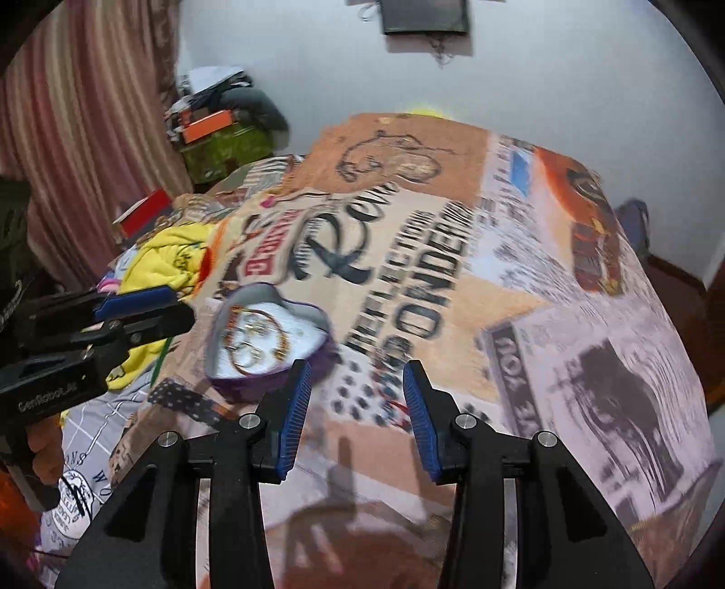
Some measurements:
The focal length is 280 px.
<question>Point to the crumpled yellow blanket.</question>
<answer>(x=168, y=258)</answer>
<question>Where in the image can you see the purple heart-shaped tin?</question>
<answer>(x=272, y=288)</answer>
